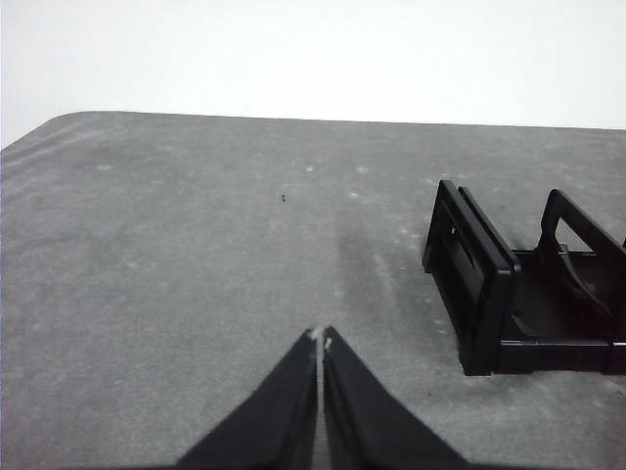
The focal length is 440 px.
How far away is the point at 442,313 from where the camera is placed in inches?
12.71

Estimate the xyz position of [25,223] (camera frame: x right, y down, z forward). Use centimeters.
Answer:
(-26.8, -1.1, 40.6)

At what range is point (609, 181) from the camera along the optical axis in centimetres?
54.8

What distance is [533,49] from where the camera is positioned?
665 millimetres

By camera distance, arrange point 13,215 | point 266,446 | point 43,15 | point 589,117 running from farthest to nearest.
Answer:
point 589,117
point 43,15
point 13,215
point 266,446

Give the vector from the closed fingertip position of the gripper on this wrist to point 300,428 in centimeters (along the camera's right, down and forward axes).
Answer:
(-0.5, 0.9, -3.5)

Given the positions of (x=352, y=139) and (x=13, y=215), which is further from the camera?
(x=352, y=139)

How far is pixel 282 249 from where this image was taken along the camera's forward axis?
386mm

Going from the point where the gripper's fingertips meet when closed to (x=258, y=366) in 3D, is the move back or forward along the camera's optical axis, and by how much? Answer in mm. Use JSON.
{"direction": "forward", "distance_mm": 150}

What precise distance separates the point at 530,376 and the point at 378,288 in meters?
0.119

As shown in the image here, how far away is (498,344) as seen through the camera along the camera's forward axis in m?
0.266

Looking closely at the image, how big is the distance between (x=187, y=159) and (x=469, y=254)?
1.283 feet

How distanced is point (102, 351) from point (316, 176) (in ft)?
1.016

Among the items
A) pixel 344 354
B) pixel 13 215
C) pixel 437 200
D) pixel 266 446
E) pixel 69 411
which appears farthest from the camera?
pixel 13 215

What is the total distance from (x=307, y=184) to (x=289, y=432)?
0.434m

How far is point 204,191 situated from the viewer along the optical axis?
0.476m

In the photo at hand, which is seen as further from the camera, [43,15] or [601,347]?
[43,15]

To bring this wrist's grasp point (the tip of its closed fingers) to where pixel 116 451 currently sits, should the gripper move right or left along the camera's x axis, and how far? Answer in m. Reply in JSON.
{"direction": "left", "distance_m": 0.103}

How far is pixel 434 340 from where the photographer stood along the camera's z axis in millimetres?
299

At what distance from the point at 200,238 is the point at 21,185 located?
0.229m

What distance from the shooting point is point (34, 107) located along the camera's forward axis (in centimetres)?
68.9

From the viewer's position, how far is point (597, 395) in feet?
0.874

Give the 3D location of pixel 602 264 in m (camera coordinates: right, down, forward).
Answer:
(0.183, 0.019, 0.290)

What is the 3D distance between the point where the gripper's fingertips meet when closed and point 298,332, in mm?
181

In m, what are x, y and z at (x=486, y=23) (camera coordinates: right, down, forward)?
(0.239, -0.307, 0.644)

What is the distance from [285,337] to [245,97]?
493 mm

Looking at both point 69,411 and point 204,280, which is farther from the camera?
point 204,280
